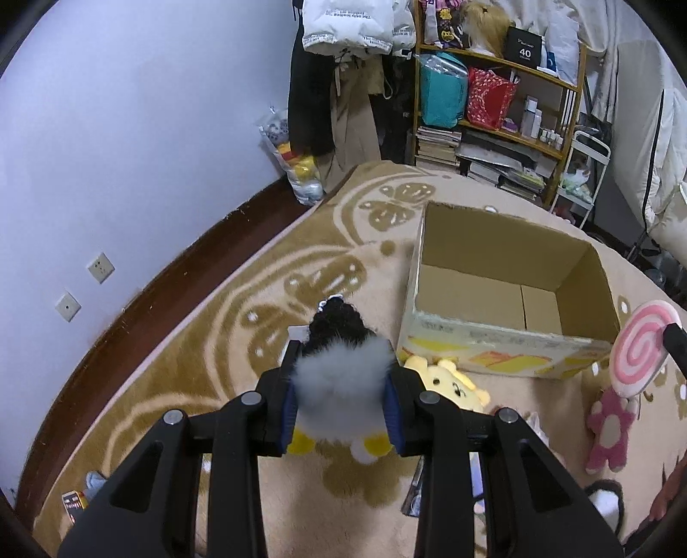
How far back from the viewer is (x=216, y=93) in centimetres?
76.0

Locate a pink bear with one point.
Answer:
(610, 425)

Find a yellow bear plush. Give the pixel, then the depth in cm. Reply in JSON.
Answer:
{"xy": [447, 380], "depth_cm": 21.7}

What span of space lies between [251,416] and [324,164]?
117.1 cm

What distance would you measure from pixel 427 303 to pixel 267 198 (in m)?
1.140

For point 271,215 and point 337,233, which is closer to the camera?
point 337,233

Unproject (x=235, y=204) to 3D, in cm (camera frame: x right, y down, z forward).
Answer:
(-48.3, -35.2, 113.0)

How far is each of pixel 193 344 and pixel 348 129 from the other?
3.429 feet

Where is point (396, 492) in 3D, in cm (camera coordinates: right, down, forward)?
(5.3, 20.1, 18.6)

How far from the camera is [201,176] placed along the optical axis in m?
0.908

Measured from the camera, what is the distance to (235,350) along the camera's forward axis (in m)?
0.306

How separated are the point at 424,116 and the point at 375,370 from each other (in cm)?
113.9

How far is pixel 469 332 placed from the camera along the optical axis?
188 millimetres

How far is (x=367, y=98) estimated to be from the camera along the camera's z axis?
0.907 metres

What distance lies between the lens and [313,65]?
74.7 centimetres

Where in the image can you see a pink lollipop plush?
(642, 352)

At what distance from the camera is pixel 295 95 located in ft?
2.783

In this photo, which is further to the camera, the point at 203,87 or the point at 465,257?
the point at 203,87

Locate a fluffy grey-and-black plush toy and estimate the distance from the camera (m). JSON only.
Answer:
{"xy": [344, 386], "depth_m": 0.092}

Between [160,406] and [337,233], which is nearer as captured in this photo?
[160,406]

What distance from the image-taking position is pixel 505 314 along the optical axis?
29.7 centimetres

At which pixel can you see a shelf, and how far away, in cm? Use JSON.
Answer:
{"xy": [530, 141], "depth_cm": 79.0}
